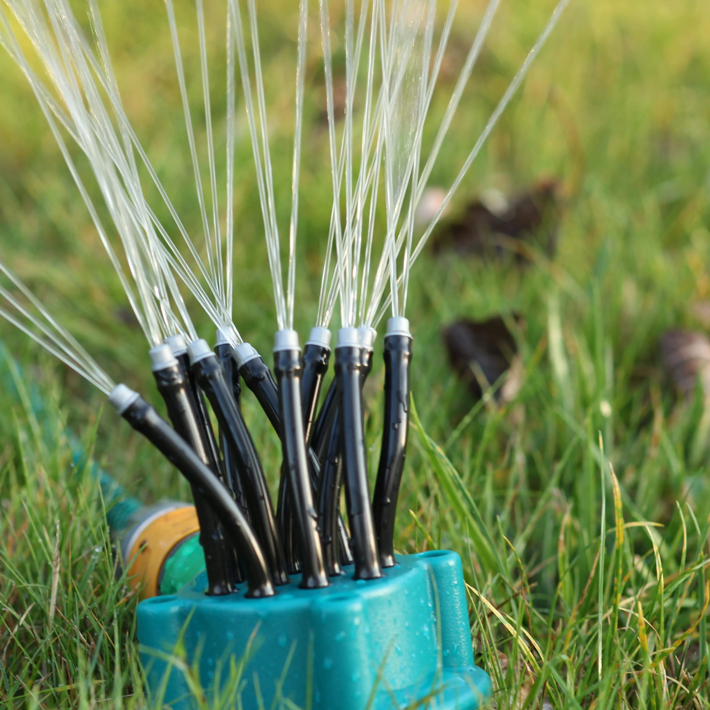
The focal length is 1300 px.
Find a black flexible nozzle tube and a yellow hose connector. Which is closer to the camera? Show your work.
Black flexible nozzle tube: pixel (298, 460), depth ≈ 38.8 cm
Yellow hose connector: pixel (156, 544), depth ≈ 46.6 cm
Comparison: 38.8 < 46.6
Closer to the camera: black flexible nozzle tube
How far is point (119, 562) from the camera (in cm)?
48.2
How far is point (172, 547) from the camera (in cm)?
46.2
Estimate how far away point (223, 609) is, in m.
0.379
